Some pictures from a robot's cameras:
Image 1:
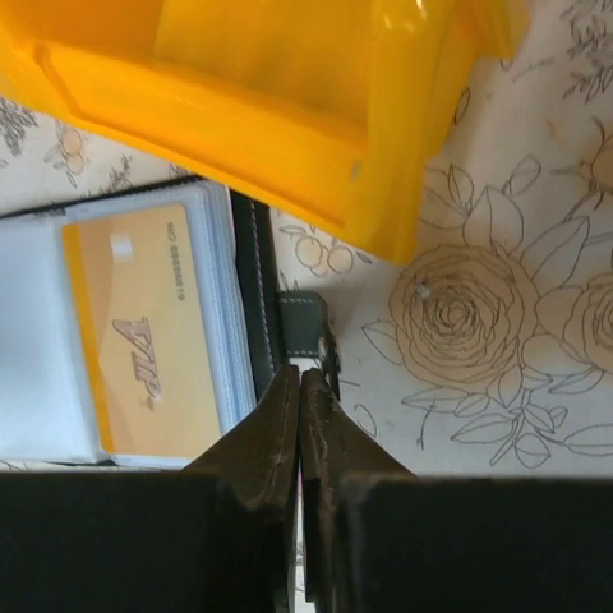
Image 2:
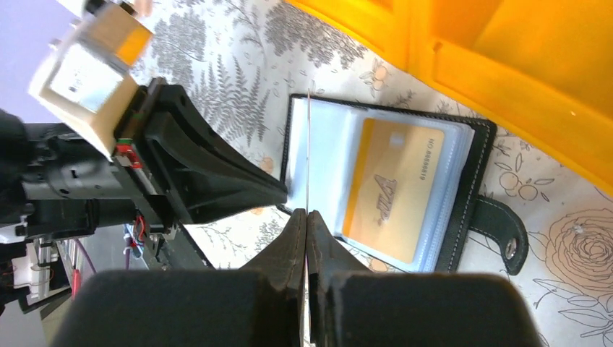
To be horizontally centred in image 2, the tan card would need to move left.
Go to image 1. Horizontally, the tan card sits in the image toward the left.
